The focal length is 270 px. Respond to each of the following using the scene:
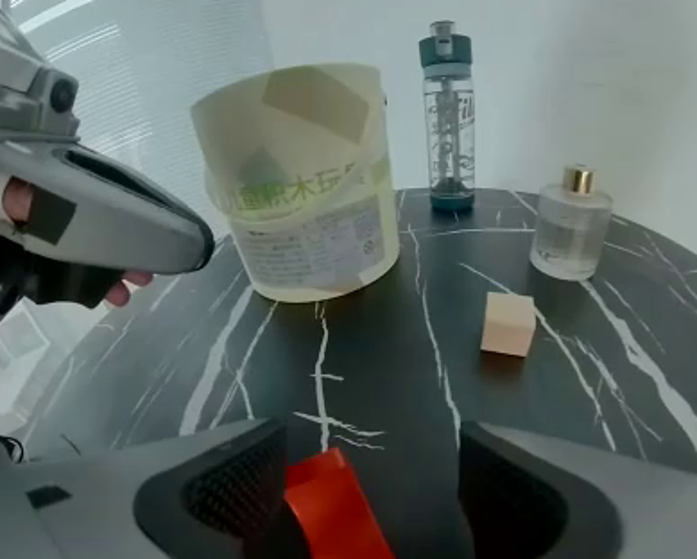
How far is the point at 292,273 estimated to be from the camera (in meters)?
0.232

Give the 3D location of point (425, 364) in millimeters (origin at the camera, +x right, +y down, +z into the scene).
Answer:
(50, 56, 168)

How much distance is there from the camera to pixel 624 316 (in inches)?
6.05

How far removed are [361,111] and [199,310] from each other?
0.816 ft

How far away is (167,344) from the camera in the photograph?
0.770 ft

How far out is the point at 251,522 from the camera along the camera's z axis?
0.059 m

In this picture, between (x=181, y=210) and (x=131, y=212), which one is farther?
(x=181, y=210)

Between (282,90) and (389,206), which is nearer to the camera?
(282,90)

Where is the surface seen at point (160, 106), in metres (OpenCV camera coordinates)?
(-0.698, -0.631, 0.803)

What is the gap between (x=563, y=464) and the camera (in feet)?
0.156

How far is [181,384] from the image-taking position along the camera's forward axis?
190 mm

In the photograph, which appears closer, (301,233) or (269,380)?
(269,380)

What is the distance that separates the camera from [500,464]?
2.40 inches

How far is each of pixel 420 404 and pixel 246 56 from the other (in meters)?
1.324

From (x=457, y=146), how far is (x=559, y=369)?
312mm

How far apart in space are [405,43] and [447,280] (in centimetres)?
67.4

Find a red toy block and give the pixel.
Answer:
(337,536)

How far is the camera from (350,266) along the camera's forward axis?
0.775ft
